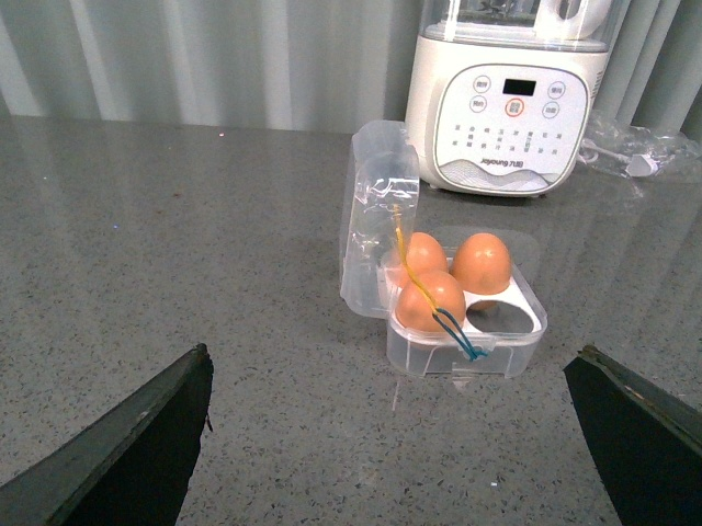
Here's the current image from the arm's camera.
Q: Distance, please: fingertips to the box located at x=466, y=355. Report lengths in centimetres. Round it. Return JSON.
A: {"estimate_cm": 18}
